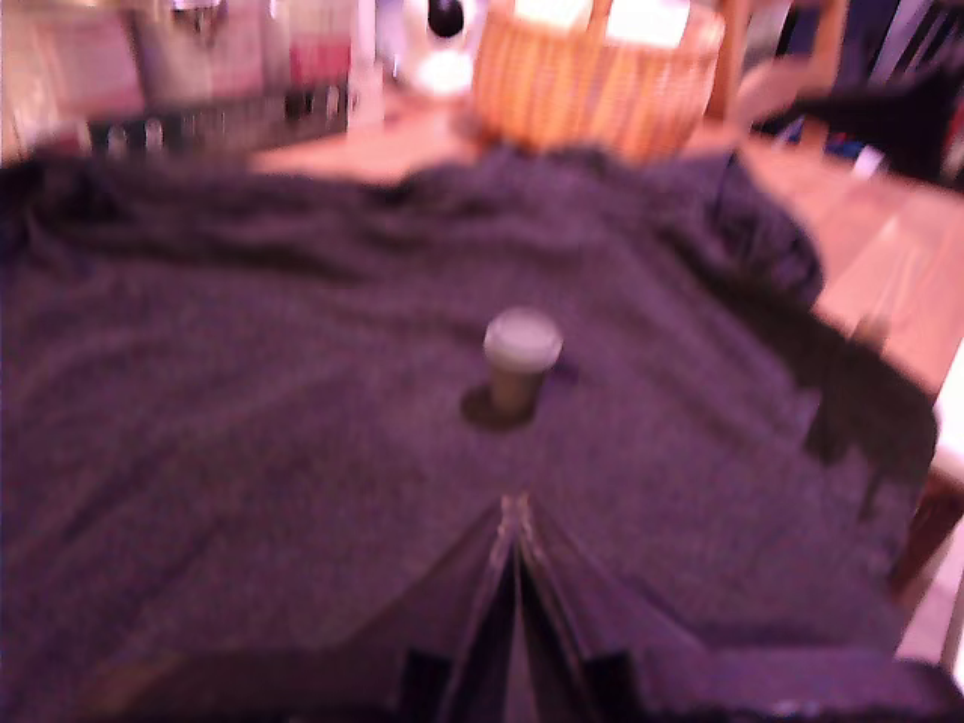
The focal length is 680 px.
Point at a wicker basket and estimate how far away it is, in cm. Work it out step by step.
Location: (550, 86)
Endpoints: (475, 72), (711, 84)
Span in the image = √((711 − 475)² + (84 − 72)²) = 236 px
Real span ≈ 20.8 cm
Distance = focal length × real span / span in the image = 680 × 20.8 / 236 = 59.9 cm
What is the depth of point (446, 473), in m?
0.294
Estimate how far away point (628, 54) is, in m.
0.540
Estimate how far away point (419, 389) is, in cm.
33.7
